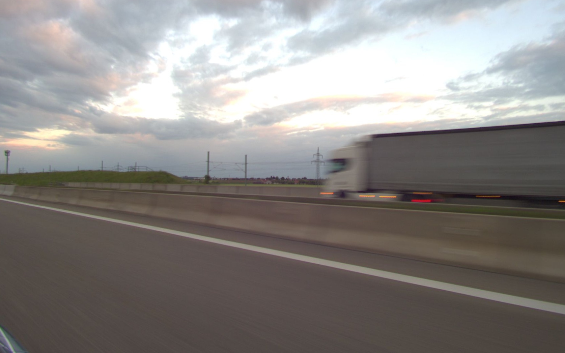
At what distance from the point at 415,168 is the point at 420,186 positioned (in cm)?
91

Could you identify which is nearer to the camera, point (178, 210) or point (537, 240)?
point (537, 240)

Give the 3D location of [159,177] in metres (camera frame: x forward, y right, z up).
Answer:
(58.84, -21.87, -0.10)

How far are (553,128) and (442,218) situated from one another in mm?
12193

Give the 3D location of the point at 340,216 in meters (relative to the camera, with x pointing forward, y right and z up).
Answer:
(6.95, 1.19, -0.80)

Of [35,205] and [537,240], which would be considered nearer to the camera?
[537,240]

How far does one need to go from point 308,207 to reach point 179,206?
4.97 meters

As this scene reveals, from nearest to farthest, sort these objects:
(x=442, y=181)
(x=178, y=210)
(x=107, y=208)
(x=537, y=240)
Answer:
(x=537, y=240)
(x=178, y=210)
(x=107, y=208)
(x=442, y=181)

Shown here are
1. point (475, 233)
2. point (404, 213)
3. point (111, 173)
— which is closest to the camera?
point (475, 233)

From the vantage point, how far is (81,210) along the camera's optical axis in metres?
14.1

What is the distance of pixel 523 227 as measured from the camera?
16.5 feet

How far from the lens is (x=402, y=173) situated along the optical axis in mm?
18834

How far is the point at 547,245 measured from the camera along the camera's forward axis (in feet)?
15.8

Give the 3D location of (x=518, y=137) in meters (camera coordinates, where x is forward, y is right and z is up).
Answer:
(14.88, 10.20, 1.64)

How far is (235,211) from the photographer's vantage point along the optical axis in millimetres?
8897

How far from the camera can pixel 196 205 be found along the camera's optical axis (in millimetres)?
10085

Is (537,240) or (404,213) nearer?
(537,240)

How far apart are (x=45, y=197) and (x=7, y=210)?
5.62 meters

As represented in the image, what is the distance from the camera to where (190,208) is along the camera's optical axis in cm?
1029

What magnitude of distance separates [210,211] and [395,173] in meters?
11.9

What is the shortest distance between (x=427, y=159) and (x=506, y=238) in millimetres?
12777

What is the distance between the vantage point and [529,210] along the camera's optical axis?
18.5ft

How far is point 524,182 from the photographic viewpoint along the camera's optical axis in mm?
14616
